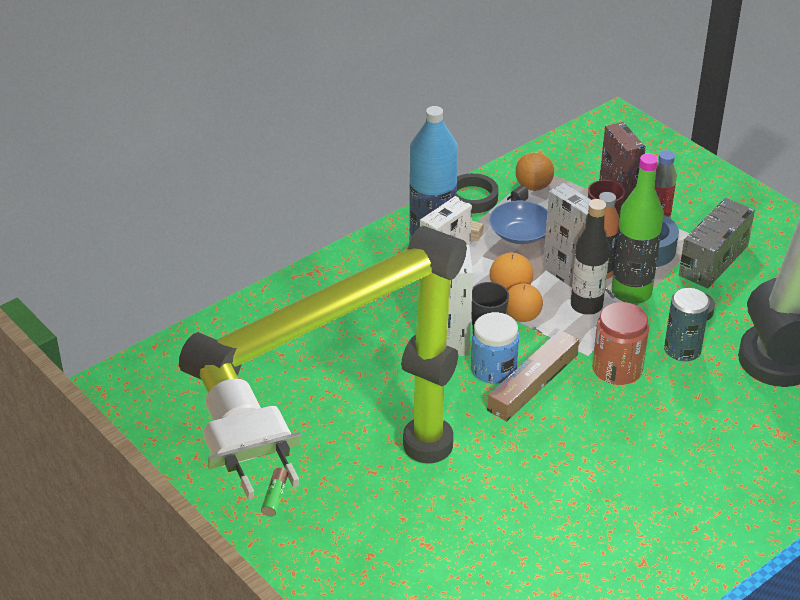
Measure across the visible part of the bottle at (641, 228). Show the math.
True size ≈ 7.2 cm
Edge pixels: (619, 226), (660, 231)
Apparent size = √((660 − 619)² + (231 − 226)²) = 41 px
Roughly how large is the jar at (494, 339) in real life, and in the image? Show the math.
True size ≈ 12.2 cm
Edge pixels: (493, 383), (496, 313)
Apparent size = √((496 − 493)² + (383 − 313)²) = 70 px
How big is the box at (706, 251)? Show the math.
True size ≈ 18.4 cm
Edge pixels: (683, 277), (749, 207)
Apparent size = √((749 − 683)² + (277 − 207)²) = 96 px
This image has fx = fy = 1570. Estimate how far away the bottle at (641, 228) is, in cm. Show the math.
Distance = focal length × true size ÷ apparent size = 1570 × 7.2 ÷ 41 = 275.7 cm
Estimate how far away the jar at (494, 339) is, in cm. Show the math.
Distance = focal length × true size ÷ apparent size = 1570 × 12.2 ÷ 70 = 273.6 cm
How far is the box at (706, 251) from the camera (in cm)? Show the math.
Distance = focal length × true size ÷ apparent size = 1570 × 18.4 ÷ 96 = 300.9 cm
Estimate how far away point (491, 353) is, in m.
2.676
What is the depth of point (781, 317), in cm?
265.3
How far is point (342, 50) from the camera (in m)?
5.220
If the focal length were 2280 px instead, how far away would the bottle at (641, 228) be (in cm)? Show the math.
Distance = focal length × true size ÷ apparent size = 2280 × 7.2 ÷ 41 = 400.4 cm
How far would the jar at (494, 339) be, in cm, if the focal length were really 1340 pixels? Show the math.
Distance = focal length × true size ÷ apparent size = 1340 × 12.2 ÷ 70 = 233.5 cm
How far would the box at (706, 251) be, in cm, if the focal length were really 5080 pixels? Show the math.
Distance = focal length × true size ÷ apparent size = 5080 × 18.4 ÷ 96 = 973.7 cm
